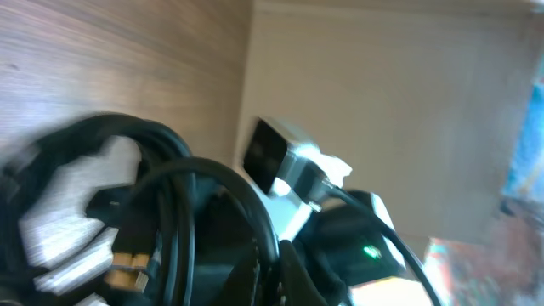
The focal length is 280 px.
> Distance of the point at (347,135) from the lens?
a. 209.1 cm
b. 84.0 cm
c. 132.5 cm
b.
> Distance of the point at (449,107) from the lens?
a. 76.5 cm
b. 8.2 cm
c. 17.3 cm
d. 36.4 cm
a.
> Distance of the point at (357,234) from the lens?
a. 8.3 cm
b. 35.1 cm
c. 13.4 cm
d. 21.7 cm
d.
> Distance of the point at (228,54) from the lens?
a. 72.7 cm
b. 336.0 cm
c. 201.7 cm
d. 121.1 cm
a.
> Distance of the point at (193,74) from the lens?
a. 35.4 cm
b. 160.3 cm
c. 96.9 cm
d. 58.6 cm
d.
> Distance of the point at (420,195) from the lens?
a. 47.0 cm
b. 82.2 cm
b.
